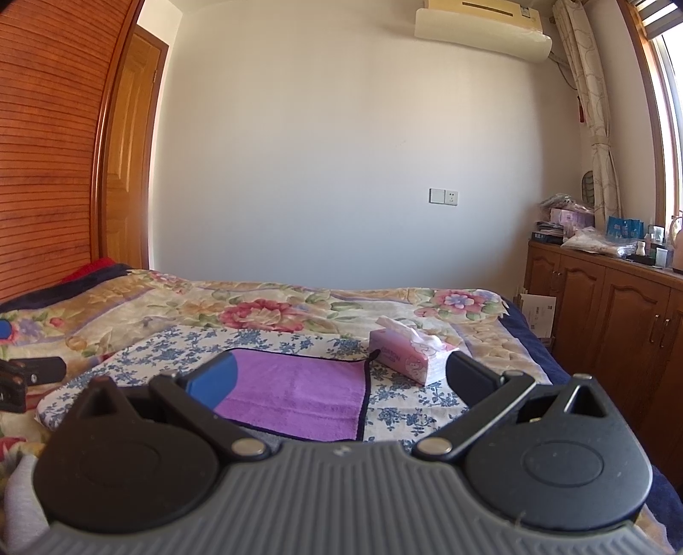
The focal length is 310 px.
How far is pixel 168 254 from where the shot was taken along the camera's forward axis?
1.97m

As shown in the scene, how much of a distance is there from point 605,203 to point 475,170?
0.81 m

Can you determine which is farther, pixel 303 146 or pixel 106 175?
pixel 303 146

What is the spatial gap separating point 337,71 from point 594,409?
2025 mm

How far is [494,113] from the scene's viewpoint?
5.204 feet

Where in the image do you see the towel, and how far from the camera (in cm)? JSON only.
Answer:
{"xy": [299, 393], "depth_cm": 46.5}

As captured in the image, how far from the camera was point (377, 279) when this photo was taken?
1869mm

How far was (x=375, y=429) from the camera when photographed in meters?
0.39

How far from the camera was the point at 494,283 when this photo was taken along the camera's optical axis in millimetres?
1804

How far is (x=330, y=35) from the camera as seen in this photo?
155.6 cm

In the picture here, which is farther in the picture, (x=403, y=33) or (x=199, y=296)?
(x=403, y=33)

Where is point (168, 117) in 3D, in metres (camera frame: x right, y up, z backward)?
(-1.215, 1.135, -1.753)

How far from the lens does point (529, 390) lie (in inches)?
2.93

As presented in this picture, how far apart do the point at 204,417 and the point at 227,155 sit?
202.6 centimetres

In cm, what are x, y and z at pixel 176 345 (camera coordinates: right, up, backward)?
(-35.7, -14.0, -60.2)

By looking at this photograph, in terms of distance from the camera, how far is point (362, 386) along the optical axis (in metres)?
0.50

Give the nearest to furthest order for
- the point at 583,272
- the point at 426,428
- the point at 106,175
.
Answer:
1. the point at 426,428
2. the point at 106,175
3. the point at 583,272

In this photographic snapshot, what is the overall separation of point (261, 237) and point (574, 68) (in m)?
2.28
